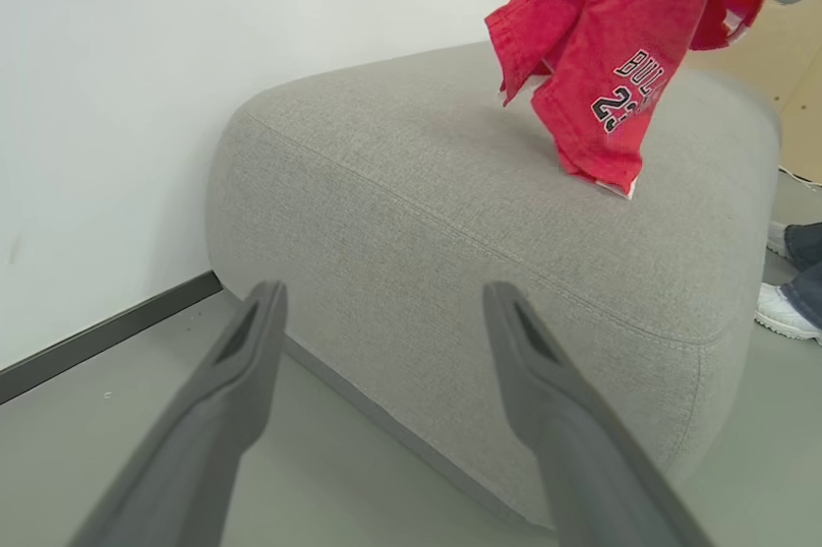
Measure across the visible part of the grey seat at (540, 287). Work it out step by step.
Actual size ≈ 54.3 cm
Edges: (208, 246), (752, 314)
Apparent size = √((752 - 208)² + (314 - 246)²) = 548 px
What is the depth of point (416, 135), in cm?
47.4
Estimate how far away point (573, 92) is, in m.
0.420
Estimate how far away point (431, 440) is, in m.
0.475
